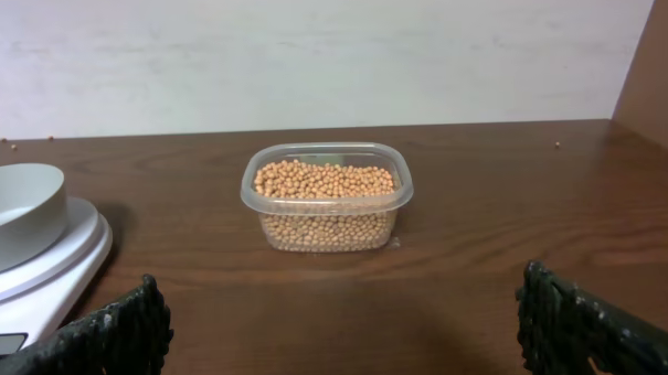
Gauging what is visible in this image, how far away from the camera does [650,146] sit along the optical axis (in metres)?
0.543

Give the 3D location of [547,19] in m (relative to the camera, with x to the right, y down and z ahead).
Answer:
(0.329, -0.260, 0.543)

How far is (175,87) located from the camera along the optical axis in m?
0.562

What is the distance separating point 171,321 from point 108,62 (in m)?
0.441

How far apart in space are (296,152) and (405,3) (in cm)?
30.2

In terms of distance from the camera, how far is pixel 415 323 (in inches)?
11.18

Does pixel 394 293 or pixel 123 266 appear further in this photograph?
pixel 123 266

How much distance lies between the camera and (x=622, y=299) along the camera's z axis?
301mm

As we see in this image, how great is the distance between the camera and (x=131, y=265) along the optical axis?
34.3cm

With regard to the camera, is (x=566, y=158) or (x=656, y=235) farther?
(x=566, y=158)

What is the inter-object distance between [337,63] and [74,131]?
0.450 m

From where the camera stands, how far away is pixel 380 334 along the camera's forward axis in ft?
0.905

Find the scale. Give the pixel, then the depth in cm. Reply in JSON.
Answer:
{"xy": [51, 260], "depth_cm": 29.5}

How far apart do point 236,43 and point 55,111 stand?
319 mm

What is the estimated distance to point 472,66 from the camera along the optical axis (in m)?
0.574

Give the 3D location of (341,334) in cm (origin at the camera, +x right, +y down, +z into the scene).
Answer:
(0.6, 11.3, 27.7)

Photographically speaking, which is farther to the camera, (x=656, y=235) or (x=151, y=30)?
(x=151, y=30)

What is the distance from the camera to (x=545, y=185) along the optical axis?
454mm
